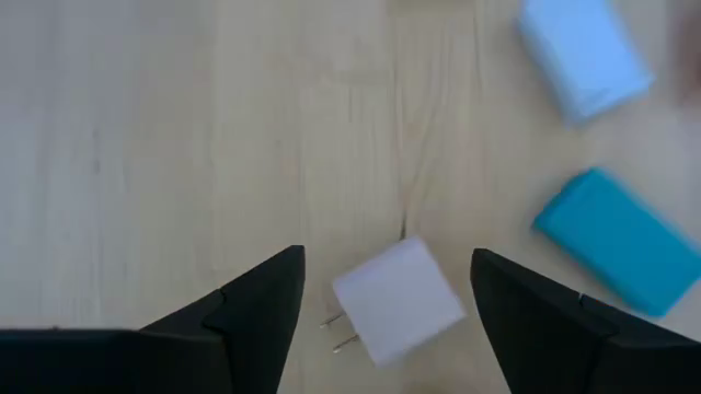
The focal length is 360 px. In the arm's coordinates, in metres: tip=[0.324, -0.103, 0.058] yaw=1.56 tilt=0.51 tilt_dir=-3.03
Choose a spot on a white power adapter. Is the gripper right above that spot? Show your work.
White power adapter: at (397, 300)
Going straight down, the gripper lands at: (384, 260)
Offset right in the image ≈ 0.004 m
Offset up in the image ≈ -0.016 m
Image right, in the arm's axes = (cos(yaw), sin(yaw)) = (cos(1.56), sin(1.56)) = (0.011, 1.000)
Image up, in the arm's axes = (-sin(yaw), cos(yaw)) = (-1.000, 0.011)
Move = offset right * image right + offset up * image up = 0.004 * (0.011, 1.000) + (-0.016) * (-1.000, 0.011) = (0.016, 0.004) m
Target = tip + move = (0.324, -0.103) + (0.016, 0.004) = (0.340, -0.099) m
Distance to move = sqrt(0.016^2 + 0.004^2) = 0.016 m
Lined up (within 0.02 m)? 0.016 < 0.02, so yes
